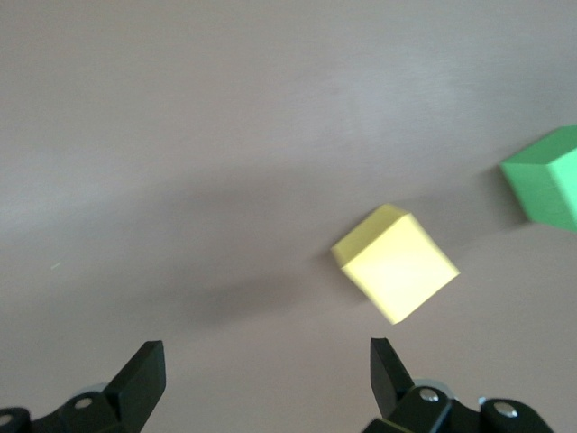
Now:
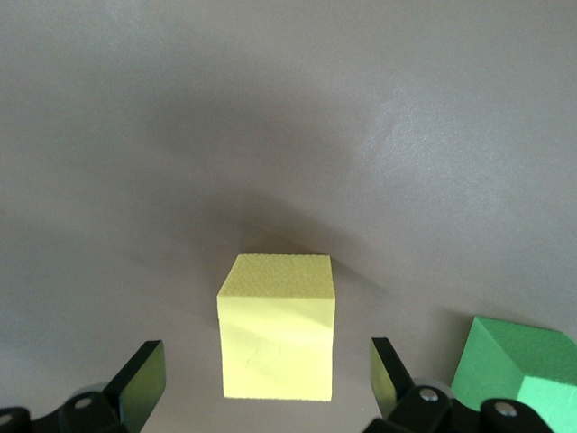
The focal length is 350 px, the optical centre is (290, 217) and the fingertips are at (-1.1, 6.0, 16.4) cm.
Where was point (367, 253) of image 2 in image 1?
[404, 183]
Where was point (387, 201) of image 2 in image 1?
[388, 144]
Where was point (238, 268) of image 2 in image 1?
[343, 248]
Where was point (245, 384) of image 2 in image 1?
[399, 302]
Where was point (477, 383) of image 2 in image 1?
[537, 197]
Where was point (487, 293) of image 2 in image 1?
[495, 143]
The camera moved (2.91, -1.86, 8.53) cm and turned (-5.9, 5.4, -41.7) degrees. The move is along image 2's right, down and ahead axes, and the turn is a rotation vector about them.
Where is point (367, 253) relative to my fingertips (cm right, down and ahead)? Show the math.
Same point in image 1: (404, 183)
Lens distortion: small
Corrected for the turn = (404, 183) rotated by (5.9, -5.4, 41.7) degrees = (378, 222)
Disparity in y = 222 − 253 = -31 px
Pixels from centre = 222 − 217 = 5 px
Depth = (focal length × move down − pixels from centre × move ahead) ÷ disparity = (350 × (-1.86) − 5 × 8.53) ÷ (-31) = (-651 − 42.65) ÷ (-31) = -693.65 ÷ (-31) = 22.4 cm
Right of the camera = (x − centre x) × depth ÷ focal length = (367 − 290) × 22.4 ÷ 350 = 4.9 cm
Down from the camera = (y − centre y) × depth ÷ focal length = (253 − 217) × 22.4 ÷ 350 = 2.3 cm
From the fingertips = (right, down, depth) − fingertips = (4.9, 2.3, 22.4) − (-1.1, 6.0, 16.4) = (6.0, -3.7, 6.0) cm
Is that point where the fingertips would close? no
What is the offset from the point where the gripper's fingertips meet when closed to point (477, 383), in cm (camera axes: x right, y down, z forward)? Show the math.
Same point in image 1: (537, 197)
Lens distortion: small
Corrected for the turn = (537, 197) rotated by (5.9, -5.4, 41.7) degrees = (457, 313)
Disparity in y = 313 − 383 = -70 px
Pixels from centre = 313 − 217 = 96 px
Depth = (focal length × move down − pixels from centre × move ahead) ÷ disparity = (350 × (-1.86) − 96 × 8.53) ÷ (-70) = (-651 − 818.88) ÷ (-70) = -1469.88 ÷ (-70) = 21.0 cm
Right of the camera ≈ 11.3 cm
Down from the camera ≈ 10.1 cm
From the fingertips = (right, down, depth) − fingertips = (11.3, 10.1, 21.0) − (-1.1, 6.0, 16.4) = (12.4, 4.1, 4.6) cm
Is that point where the fingertips would close? no
